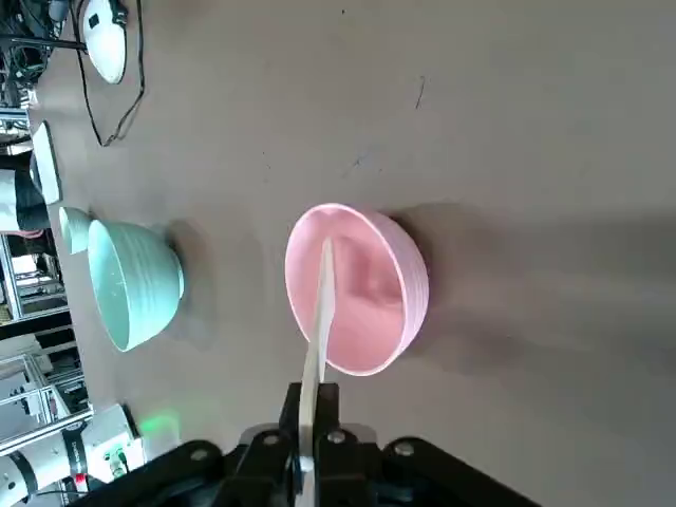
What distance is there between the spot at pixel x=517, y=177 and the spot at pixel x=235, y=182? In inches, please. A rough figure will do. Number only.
13
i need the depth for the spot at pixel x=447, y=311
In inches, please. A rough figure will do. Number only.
11
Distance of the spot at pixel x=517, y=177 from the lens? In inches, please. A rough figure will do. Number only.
9
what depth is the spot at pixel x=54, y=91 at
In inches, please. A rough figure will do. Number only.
43
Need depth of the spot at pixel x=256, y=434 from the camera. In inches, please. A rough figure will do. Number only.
4
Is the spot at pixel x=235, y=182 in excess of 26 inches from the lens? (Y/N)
N
